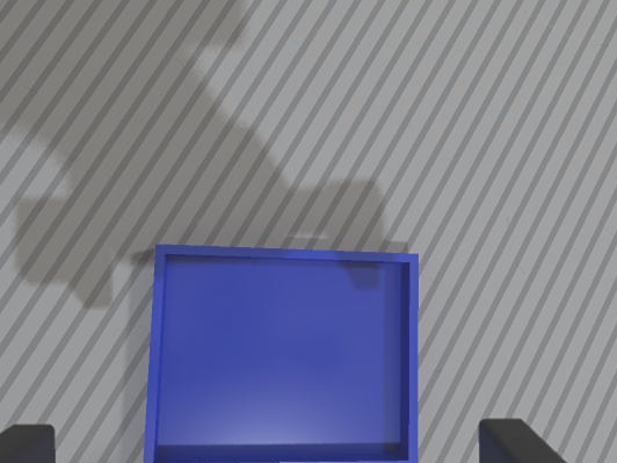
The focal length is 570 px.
Query: What's the camera's distance to the tray located at (282, 361)?
(1) 24.2 centimeters
(2) 12.1 centimeters
(3) 48.3 centimeters
Result: 1
Query: Tell me how far into the scene the spot at pixel (333, 366) sits, measured from the camera.
(1) 24.5 centimeters
(2) 15.0 centimeters
Result: 1
Query: Report the depth value at the spot at pixel (558, 441).
(1) 46.4 centimeters
(2) 25.7 centimeters
Result: 2
Query: Find the depth of the spot at pixel (421, 169).
(1) 26.4 centimeters
(2) 56.2 centimeters
Result: 1
Query: Depth of the spot at pixel (48, 172) from the viewer?
(1) 24.2 centimeters
(2) 7.5 centimeters
(3) 4.2 centimeters
(4) 13.4 centimeters
Result: 1
Query: how far away is the spot at pixel (471, 441) from the camera in this shot
(1) 11.7 centimeters
(2) 25.2 centimeters
Result: 2
Query: How far into the scene is the spot at pixel (236, 122), counting from the camera?
(1) 12.1 centimeters
(2) 25.5 centimeters
Result: 2
